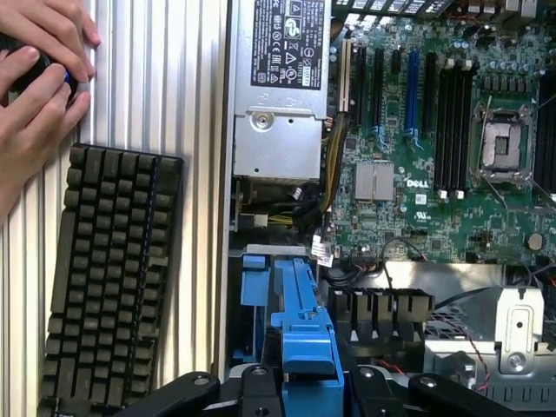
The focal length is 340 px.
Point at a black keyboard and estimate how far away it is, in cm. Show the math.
Location: (109, 278)
Opposite edges: (54, 279), (164, 294)
Size in pixels = √((164 − 54)² + (294 − 279)²) = 111 px
Actual size ≈ 12.2 cm
Distance from the camera = focal length × actual size / size in pixels = 340 × 12.2 / 111 = 37.4 cm
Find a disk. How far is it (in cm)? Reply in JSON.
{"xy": [304, 334], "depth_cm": 11.5}
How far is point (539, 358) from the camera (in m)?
0.339
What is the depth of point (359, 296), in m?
0.332
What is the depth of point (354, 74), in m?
0.392
